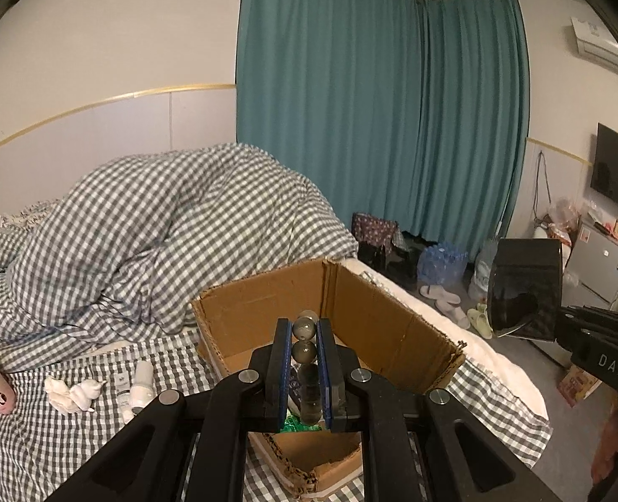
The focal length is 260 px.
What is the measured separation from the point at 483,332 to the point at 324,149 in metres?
1.504

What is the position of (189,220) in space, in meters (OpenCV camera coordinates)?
(-0.226, -0.059, 0.451)

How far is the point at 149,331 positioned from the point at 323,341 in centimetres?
47.9

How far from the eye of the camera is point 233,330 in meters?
0.381

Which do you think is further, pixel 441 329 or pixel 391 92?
pixel 391 92

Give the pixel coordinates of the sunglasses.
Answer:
[521,288]

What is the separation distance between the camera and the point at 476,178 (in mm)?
1656

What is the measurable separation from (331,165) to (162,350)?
1.539 meters

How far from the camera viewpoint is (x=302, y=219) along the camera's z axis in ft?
1.824

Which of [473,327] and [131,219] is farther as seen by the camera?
[473,327]

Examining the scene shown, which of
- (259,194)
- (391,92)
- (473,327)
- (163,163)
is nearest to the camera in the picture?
(163,163)

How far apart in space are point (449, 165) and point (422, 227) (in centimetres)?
66.0

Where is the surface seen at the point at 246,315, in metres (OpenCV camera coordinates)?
(-0.097, 0.099, 0.382)

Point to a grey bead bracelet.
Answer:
[304,353]

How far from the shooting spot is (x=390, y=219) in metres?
2.183

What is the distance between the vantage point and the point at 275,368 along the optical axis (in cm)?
8.5

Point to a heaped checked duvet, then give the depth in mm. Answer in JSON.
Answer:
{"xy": [165, 234], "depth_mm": 426}

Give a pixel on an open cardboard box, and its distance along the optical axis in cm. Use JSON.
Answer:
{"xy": [370, 297], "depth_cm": 35.9}

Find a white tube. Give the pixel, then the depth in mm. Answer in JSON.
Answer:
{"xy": [142, 383], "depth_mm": 304}

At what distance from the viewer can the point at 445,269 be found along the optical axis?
5.134 ft

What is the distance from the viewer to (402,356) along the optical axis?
32.4 centimetres

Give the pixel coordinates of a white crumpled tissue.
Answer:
(72,393)

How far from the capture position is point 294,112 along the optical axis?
4.409 feet
